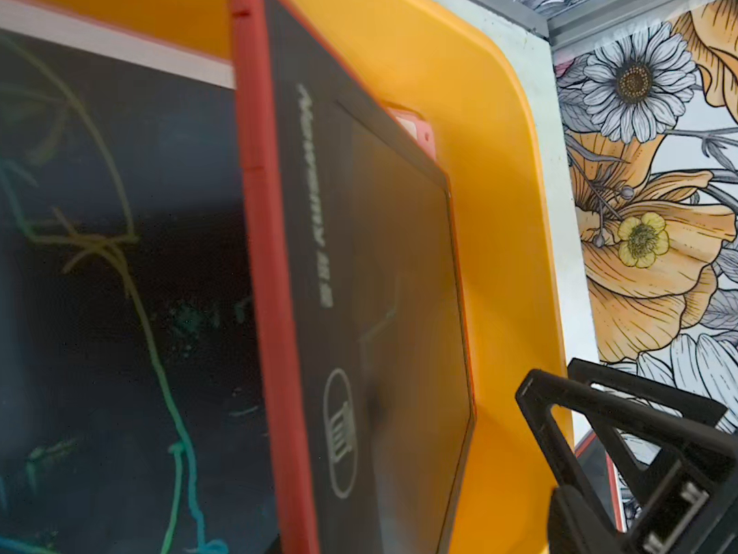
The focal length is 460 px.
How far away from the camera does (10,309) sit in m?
0.14

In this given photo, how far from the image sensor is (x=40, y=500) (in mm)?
143

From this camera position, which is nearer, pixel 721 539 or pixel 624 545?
pixel 721 539

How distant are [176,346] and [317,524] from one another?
0.11m

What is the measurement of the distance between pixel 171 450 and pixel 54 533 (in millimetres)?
32

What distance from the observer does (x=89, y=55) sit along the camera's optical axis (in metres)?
0.16

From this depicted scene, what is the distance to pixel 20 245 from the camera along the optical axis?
0.477 feet

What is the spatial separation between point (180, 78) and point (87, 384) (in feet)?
0.33

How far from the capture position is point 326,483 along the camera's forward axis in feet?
0.24

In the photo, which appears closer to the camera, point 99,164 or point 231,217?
point 99,164

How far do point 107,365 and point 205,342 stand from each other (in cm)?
2.9

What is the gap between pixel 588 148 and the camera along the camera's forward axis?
1.707 ft

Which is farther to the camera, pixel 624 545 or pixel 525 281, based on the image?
pixel 525 281

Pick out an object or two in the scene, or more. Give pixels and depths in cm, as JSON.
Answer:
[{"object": "flat white-framed tablet", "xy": [18, 288], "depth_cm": 14.4}]

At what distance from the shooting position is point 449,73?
0.24 metres

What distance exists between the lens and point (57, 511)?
14.5cm

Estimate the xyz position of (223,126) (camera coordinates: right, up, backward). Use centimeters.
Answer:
(-5.3, 5.4, -18.5)

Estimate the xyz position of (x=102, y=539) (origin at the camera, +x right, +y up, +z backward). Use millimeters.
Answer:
(-74, -70, -150)
